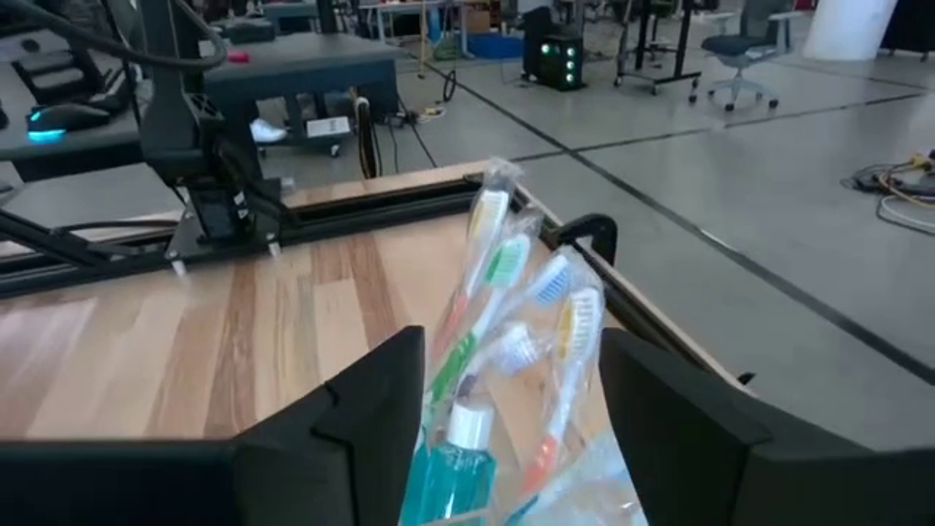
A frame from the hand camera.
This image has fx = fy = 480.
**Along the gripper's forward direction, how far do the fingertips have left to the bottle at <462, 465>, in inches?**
3.8 in ahead.

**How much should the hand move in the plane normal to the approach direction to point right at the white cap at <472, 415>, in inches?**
Move 0.3 in to the left and 4.2 in down.

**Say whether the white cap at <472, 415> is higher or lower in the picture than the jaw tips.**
In the picture, the white cap at <472, 415> appears lower than the jaw tips.

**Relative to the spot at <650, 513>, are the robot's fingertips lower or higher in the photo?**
In the photo, the robot's fingertips appear higher than the spot at <650, 513>.

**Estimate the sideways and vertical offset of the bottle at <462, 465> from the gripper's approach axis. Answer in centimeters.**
Aligning the claw with the bottle at <462, 465> in gripper coordinates takes 1.3 cm to the left and 12.6 cm down.

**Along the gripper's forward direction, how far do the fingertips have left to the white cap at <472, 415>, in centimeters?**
Around 11.0 cm forward.

